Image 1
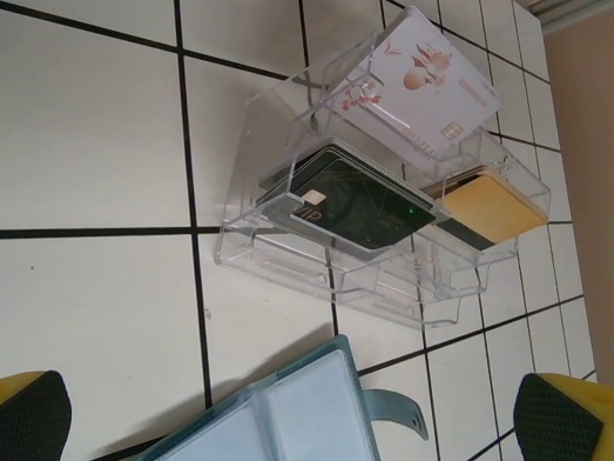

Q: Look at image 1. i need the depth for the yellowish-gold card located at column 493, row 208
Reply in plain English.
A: Its depth is about 29.5cm.
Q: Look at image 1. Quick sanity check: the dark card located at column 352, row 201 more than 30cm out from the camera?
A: No
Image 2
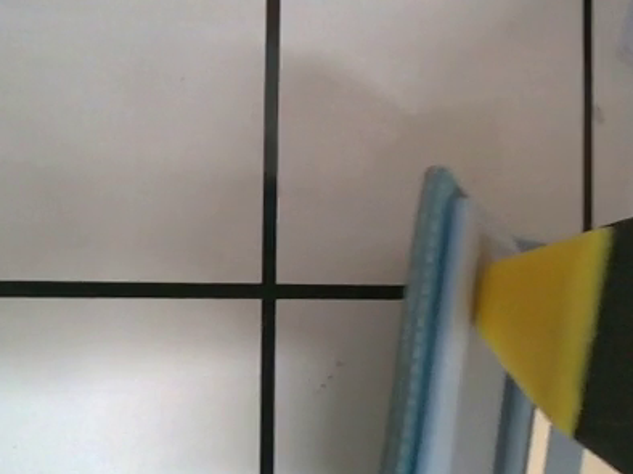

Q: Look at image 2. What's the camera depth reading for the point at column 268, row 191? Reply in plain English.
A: I'd estimate 16.7cm.
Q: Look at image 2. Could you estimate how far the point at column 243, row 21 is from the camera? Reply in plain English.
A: Close to 16.9cm.
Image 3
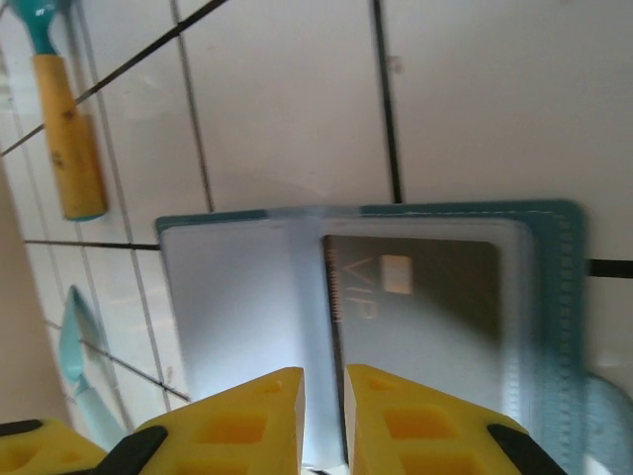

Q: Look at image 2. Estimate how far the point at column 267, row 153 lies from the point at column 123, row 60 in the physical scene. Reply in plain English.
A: Straight line: 4.2cm.
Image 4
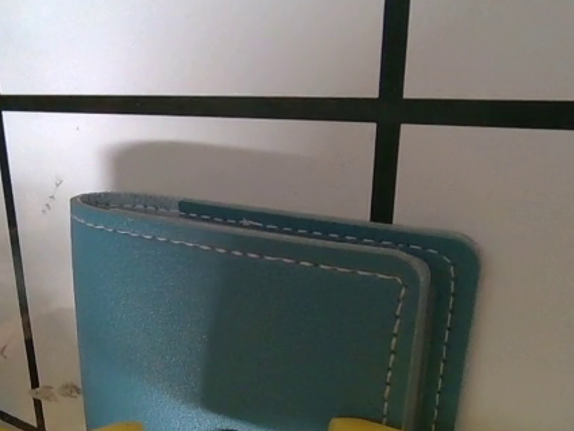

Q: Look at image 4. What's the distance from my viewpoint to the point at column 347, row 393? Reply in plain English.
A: It's 8.5cm away.
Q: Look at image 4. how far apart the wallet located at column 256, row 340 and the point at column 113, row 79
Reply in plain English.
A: About 6.4cm apart.
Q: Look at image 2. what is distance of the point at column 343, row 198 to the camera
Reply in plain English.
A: Approximately 17.3cm.
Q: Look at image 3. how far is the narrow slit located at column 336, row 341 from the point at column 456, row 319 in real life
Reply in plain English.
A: Roughly 4.3cm.
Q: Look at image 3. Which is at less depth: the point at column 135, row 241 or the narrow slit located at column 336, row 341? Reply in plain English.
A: It looks like the narrow slit located at column 336, row 341 is nearer.
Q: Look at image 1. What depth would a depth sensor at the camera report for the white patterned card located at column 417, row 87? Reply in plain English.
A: 22.9cm, roughly.
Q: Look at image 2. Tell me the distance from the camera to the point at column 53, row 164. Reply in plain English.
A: Its depth is about 15.3cm.
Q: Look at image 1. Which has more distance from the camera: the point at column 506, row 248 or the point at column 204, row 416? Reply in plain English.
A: The point at column 506, row 248.
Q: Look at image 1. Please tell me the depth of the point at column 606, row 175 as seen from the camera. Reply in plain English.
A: Roughly 67.5cm from the viewpoint.
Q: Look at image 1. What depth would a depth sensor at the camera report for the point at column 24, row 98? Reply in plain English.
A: About 19.4cm from the camera.
